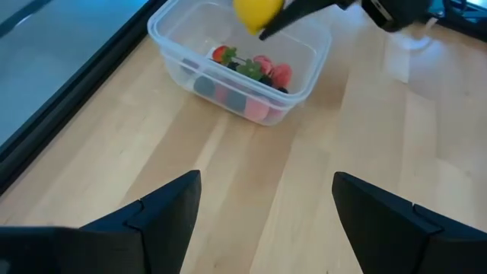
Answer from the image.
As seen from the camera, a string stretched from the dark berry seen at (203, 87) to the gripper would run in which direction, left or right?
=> right
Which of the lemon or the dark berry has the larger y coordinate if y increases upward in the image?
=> the lemon
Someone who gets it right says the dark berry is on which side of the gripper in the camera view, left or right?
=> left
